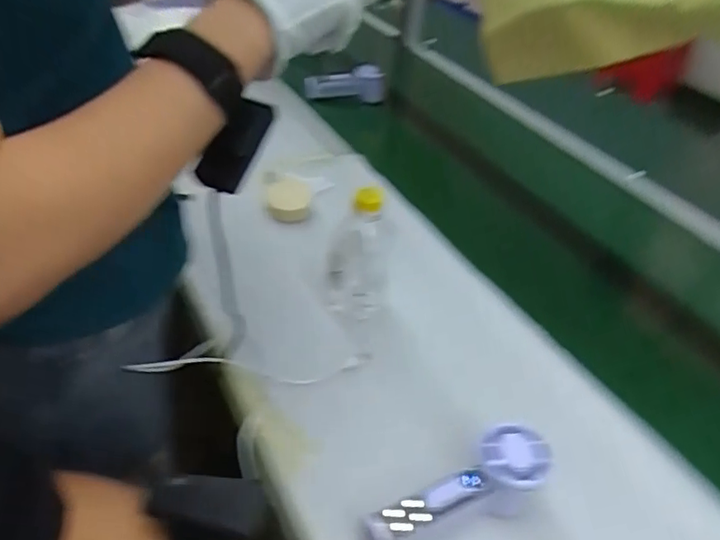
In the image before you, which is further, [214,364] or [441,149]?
[441,149]

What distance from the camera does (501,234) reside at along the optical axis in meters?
1.401

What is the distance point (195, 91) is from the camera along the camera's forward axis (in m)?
0.315

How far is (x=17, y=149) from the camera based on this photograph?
0.266 meters

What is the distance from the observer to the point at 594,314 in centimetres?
150.2

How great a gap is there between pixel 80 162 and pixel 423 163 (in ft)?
3.148

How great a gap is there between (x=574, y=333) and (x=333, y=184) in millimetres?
1026

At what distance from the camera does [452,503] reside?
405 millimetres

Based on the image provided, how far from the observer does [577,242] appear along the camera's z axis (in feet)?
4.440

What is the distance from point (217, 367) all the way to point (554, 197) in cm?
97.5

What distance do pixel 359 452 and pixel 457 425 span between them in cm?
10.8

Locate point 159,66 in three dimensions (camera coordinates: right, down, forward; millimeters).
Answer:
(-114, -116, 312)

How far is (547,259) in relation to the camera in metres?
1.450

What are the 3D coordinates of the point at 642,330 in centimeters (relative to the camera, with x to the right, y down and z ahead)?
(73.8, 15.8, 139.9)

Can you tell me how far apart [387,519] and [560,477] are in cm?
19.7

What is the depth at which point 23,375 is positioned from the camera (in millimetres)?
413

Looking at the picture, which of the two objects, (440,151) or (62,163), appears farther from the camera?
(440,151)

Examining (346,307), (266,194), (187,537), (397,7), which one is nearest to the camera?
(187,537)

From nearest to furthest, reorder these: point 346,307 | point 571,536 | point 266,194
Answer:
point 571,536
point 346,307
point 266,194

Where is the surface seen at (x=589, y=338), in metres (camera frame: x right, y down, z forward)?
(0.660, 0.195, 1.545)

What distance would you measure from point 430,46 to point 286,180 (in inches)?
33.44

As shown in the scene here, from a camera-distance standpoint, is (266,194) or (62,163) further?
(266,194)

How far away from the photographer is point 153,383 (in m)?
0.532
